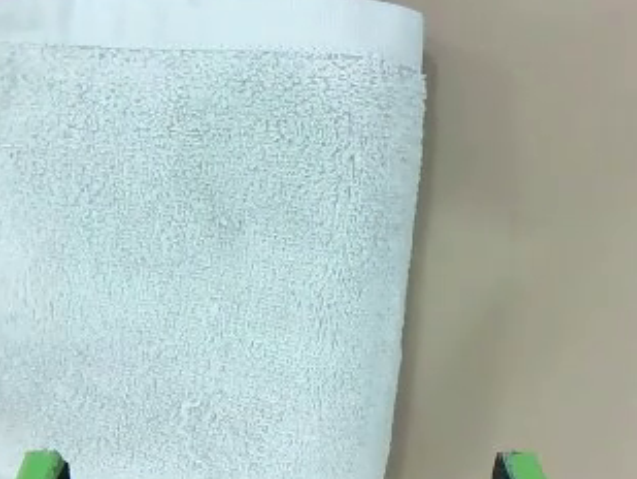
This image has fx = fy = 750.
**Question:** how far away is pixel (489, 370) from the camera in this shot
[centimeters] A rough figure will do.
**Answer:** 25 cm

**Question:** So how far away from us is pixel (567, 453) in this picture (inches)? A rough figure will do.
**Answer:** 10 in

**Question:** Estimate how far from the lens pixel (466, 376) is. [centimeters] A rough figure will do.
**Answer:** 25 cm

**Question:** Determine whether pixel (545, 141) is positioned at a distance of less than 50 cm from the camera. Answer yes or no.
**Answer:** Yes

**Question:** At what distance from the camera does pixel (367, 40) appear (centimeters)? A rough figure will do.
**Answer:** 21 cm

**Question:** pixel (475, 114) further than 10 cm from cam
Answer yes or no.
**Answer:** Yes

